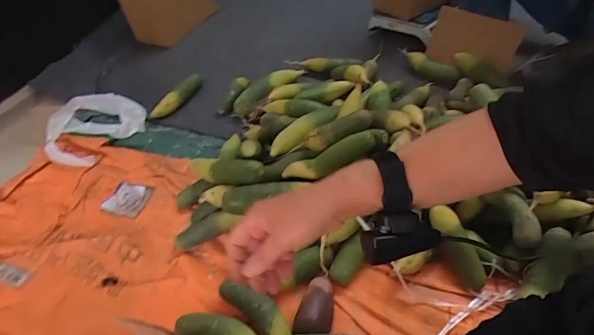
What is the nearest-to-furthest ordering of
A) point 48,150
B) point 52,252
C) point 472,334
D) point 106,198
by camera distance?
1. point 472,334
2. point 52,252
3. point 106,198
4. point 48,150

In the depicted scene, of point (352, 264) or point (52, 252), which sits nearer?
point (352, 264)

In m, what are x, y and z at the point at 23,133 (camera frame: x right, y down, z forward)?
(-0.963, -0.118, 1.352)

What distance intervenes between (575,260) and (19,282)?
1192mm

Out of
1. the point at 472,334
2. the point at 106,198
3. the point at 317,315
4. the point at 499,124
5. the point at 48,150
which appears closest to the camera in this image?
the point at 499,124

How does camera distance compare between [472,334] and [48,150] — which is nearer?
[472,334]

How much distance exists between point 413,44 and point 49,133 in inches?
51.16

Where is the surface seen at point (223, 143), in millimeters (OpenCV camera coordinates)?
(-234, -76, 1205)

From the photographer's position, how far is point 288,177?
2.843ft

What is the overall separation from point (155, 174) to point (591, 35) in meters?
1.364

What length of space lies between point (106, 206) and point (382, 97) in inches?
32.35

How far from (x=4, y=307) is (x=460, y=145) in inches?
39.04

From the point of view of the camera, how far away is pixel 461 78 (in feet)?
3.974

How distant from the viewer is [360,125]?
2.806 feet

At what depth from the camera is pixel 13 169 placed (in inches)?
50.03

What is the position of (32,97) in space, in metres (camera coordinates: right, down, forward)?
(-1.002, -0.263, 1.458)

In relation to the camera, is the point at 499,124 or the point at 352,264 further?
the point at 352,264

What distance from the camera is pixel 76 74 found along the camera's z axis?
1737mm

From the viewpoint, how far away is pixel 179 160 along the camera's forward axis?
1.139 metres

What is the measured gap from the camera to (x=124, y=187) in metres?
1.073

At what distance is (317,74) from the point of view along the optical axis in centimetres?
138.1

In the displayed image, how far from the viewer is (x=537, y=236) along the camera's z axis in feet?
2.327

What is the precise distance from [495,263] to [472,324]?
0.442 feet
